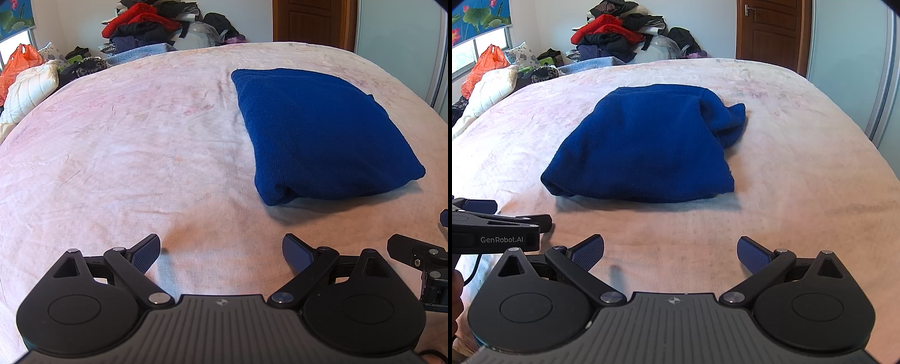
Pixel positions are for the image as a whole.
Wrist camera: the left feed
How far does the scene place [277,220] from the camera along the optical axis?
0.550ft

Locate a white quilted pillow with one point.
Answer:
(31, 89)

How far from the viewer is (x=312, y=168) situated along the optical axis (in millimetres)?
169

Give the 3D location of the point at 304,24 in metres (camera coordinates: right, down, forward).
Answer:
(0.925, -1.825, 1.700)

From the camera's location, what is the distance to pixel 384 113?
0.613 ft

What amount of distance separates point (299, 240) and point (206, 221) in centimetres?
7.9

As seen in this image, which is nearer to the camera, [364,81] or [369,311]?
[369,311]

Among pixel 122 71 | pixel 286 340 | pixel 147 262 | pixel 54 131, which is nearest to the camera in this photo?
pixel 286 340

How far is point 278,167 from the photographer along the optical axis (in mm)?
156

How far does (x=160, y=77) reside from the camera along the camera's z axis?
1.423ft

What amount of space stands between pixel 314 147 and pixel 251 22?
240.6cm

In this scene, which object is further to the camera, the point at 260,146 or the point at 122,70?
the point at 122,70

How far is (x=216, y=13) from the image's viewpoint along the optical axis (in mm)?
1698

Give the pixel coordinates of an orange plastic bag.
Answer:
(17, 61)

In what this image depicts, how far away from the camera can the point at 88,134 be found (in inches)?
11.63

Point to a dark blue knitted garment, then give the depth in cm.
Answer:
(319, 132), 19.6 cm

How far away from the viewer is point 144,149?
0.247m

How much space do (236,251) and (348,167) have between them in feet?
0.412

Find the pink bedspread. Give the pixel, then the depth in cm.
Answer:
(126,145), 25.6 cm

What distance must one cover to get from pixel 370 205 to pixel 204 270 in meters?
0.163

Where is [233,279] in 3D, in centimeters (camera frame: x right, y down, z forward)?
(0.8, 6.5, 13.8)
